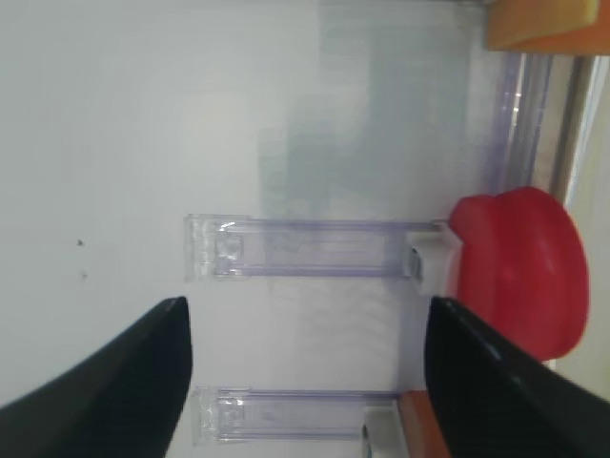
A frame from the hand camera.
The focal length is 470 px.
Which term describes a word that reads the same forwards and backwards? Such a word is called a palindrome.
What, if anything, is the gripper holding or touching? The gripper does not appear to be holding anything, as no object is visibly clasped between its fingers.
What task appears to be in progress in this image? Unclear; possibly reaching toward nearby objects
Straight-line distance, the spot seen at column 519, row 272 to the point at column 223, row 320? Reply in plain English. The actual distance between the spot seen at column 519, row 272 and the point at column 223, row 320 is close to 17.3 centimeters.
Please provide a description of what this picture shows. Two dark, blurred gripper fingers appear over a pale surface with clear plastic strips, a rounded red object on the right, and orange objects near the top right and the bottom.
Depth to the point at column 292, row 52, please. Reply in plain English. The z-distance from the camera to the point at column 292, row 52 is 24.8 centimeters.
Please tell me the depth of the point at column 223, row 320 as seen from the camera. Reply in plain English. The point at column 223, row 320 lies at roughly 28.8 centimeters from the camera.
